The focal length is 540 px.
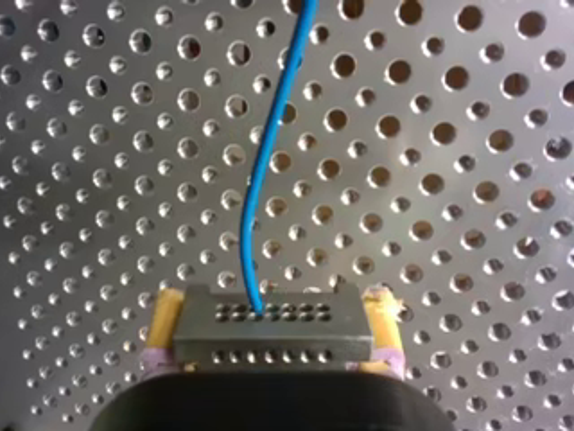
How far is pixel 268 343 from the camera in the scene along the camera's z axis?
11.3 cm

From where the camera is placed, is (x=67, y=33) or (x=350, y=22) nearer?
(x=350, y=22)

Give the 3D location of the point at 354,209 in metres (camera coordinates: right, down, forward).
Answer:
(0.028, -0.003, 0.224)

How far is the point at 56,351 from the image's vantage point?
0.285 meters

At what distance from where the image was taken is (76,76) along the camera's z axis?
0.224 meters

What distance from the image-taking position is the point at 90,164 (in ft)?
0.781

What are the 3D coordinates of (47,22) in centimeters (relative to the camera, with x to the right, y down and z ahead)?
(-9.6, -7.7, 21.7)

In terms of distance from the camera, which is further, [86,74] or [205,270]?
[205,270]

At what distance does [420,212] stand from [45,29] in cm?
16.8

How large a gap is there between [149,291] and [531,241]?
0.560 feet

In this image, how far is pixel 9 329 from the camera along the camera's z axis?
28.6 cm

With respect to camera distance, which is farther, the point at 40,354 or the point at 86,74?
the point at 40,354

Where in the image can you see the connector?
(271, 327)

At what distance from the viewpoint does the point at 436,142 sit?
209 millimetres

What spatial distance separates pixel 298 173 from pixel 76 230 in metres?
0.112

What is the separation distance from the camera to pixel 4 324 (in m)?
0.285

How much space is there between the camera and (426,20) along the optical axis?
0.193 meters

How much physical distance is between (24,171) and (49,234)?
0.104ft
